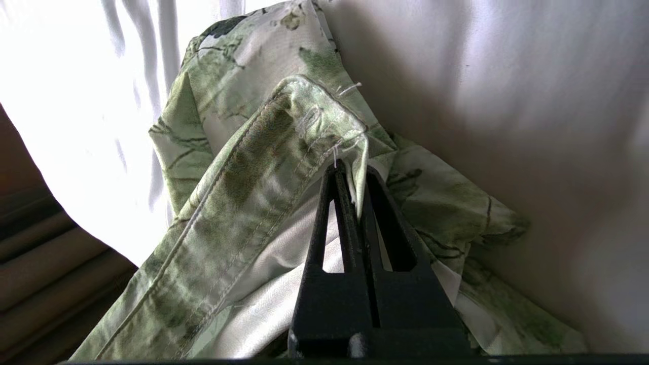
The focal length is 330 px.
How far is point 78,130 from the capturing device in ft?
1.268

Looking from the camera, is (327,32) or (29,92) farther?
(29,92)

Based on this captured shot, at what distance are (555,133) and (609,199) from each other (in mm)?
33

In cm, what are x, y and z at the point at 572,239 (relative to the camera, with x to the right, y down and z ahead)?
(10.4, 2.3, 13.6)

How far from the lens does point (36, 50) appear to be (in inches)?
13.87

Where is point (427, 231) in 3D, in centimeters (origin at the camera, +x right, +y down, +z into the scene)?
(4.3, 2.0, 13.8)

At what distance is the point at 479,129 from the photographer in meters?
0.138

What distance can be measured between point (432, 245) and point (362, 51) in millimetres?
91

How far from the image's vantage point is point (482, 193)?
141 mm

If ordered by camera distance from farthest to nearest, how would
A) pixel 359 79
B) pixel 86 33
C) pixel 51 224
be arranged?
pixel 51 224
pixel 86 33
pixel 359 79

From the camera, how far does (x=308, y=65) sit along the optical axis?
0.140m

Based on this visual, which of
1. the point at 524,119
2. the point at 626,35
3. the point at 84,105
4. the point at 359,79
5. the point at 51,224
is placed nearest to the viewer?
the point at 626,35

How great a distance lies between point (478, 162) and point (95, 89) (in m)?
0.350

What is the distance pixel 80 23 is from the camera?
0.278 meters

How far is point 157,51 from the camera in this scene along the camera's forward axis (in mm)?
236

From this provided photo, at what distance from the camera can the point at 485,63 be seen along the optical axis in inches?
4.98

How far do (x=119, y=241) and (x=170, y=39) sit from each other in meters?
0.402

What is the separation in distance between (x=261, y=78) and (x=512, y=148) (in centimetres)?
11.2

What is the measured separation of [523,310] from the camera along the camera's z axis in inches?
5.99

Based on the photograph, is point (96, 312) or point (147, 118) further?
point (96, 312)

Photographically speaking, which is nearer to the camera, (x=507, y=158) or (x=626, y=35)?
(x=626, y=35)

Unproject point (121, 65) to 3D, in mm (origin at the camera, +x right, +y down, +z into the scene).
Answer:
(-170, -99, 271)

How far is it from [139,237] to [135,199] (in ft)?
0.282
